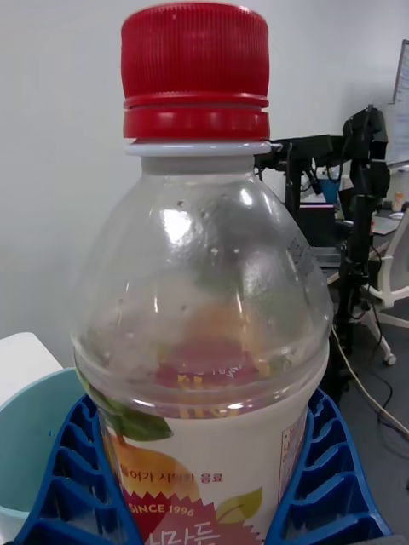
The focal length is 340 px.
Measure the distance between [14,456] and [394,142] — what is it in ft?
10.92

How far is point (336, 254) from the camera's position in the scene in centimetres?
158.5

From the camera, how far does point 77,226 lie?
1.42 m

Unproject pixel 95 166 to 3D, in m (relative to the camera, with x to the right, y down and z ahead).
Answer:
(-0.445, -0.457, 1.402)

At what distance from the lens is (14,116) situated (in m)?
1.17

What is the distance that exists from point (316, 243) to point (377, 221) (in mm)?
664

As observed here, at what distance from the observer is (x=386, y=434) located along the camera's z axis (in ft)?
4.81

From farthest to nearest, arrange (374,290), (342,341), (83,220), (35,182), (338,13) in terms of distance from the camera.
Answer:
(338,13)
(374,290)
(83,220)
(35,182)
(342,341)

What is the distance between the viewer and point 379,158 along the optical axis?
56.2 cm

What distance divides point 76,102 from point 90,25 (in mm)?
284

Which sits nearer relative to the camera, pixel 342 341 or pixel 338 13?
pixel 342 341

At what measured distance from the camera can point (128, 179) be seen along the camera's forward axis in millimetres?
1515

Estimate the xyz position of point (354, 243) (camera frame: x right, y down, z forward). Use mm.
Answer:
(276, -56, 600)

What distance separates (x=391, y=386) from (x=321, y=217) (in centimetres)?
96.7

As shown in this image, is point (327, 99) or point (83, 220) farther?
point (327, 99)

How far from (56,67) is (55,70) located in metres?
0.01

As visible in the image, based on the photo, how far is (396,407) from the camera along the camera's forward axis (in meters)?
1.61

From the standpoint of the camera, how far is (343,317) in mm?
669

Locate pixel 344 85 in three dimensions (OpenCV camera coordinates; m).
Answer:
(1.056, -1.394, 2.428)

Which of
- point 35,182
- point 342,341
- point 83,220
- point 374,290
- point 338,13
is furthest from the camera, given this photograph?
point 338,13

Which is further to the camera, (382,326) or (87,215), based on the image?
(382,326)

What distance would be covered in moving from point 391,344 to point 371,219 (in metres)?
1.83

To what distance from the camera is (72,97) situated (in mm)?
1273
